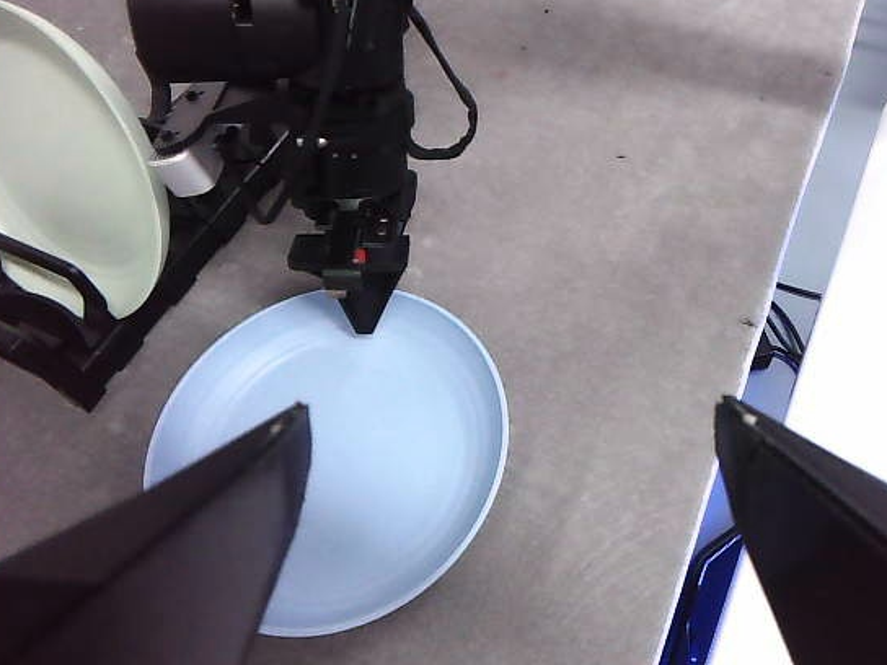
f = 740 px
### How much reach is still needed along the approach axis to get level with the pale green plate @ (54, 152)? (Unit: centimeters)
33.6 centimeters

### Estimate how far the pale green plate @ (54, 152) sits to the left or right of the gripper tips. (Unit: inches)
11.0 inches left

